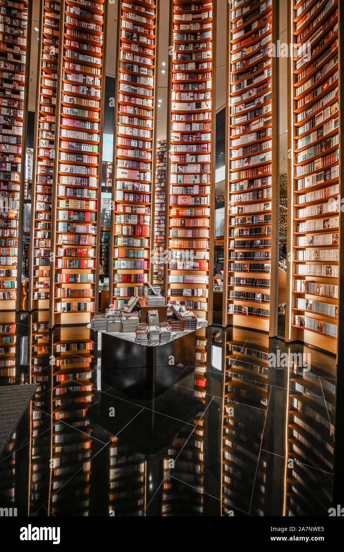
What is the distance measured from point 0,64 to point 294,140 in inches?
283

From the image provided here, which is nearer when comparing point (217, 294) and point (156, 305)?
point (156, 305)

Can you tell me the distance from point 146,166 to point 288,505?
606 centimetres

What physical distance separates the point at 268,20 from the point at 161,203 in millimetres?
5574

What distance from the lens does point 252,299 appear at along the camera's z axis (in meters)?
5.61

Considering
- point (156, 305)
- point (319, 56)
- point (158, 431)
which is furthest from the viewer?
point (319, 56)

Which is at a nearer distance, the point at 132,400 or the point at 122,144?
the point at 132,400

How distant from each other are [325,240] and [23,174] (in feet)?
22.4

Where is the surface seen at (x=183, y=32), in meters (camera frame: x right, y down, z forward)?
(0.27, -5.53, 5.96)

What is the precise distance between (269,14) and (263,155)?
2748mm

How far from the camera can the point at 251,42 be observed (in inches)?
212

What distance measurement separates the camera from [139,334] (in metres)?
3.01

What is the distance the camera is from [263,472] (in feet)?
6.00

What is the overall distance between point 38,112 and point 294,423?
7.66m

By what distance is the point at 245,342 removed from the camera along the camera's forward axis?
4.93 m

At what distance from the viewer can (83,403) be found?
2.68 m

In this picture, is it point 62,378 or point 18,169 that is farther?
point 18,169

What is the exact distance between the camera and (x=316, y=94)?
4.38 m

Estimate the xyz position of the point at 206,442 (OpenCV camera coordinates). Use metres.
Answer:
(0.28, 1.35, 2.12)

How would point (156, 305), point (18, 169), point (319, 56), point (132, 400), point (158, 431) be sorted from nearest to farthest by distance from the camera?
point (158, 431) → point (132, 400) → point (156, 305) → point (319, 56) → point (18, 169)

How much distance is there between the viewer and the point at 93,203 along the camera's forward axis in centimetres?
593

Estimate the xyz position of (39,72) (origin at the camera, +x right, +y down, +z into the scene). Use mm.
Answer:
(-2947, -4542, 5848)

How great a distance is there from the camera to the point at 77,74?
5.65m
